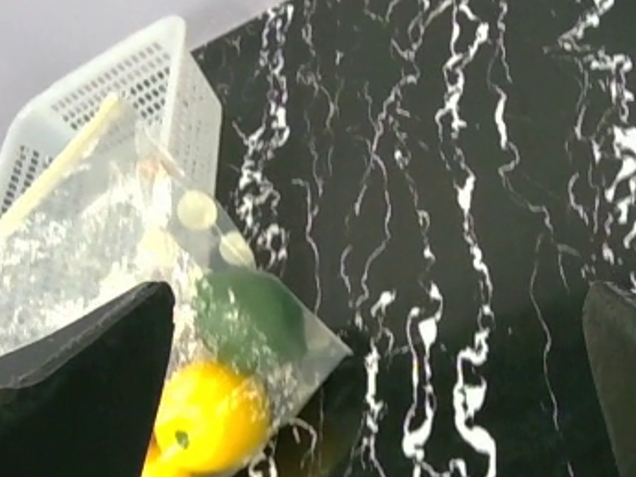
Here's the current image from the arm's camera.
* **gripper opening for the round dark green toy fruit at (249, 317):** 2.9 inches
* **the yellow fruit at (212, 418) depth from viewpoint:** 19.0 inches
